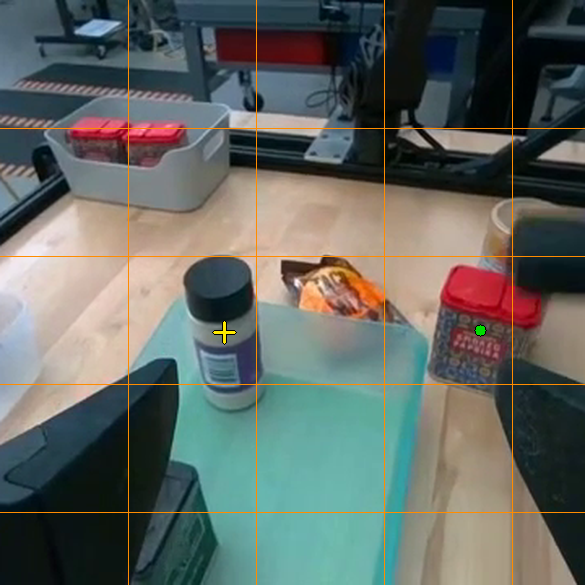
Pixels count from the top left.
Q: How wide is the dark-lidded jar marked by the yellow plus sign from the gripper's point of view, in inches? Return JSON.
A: {"estimate_in": 1.8}
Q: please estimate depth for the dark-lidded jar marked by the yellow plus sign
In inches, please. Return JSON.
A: {"estimate_in": 13.5}
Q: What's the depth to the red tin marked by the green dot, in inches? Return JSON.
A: {"estimate_in": 14.3}
